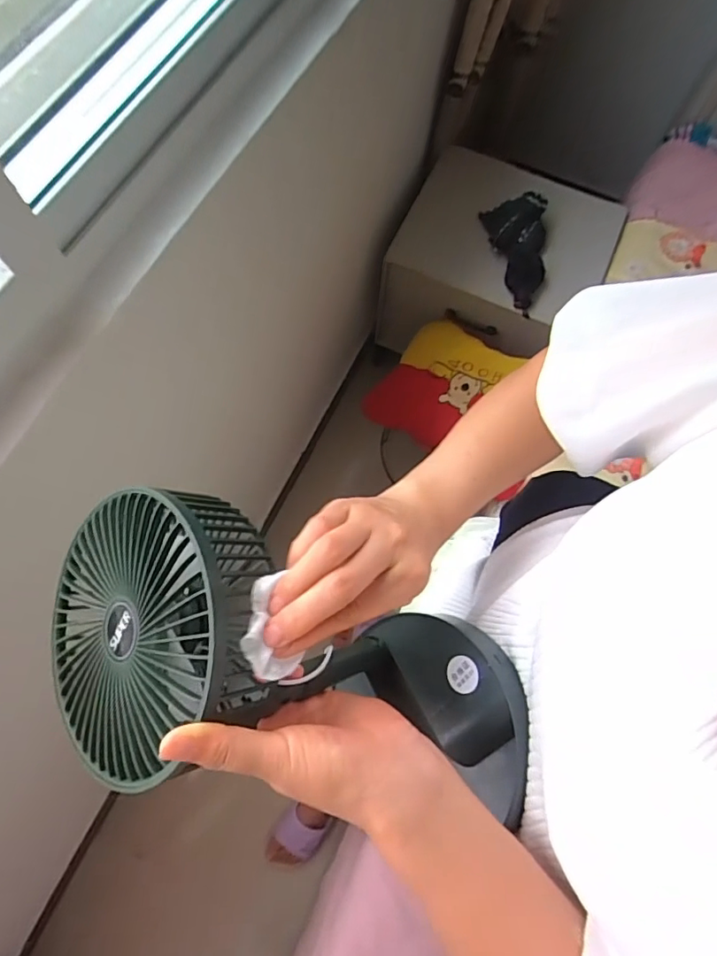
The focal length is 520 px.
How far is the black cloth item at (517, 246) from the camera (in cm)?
116.0
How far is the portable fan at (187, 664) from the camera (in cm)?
32.1
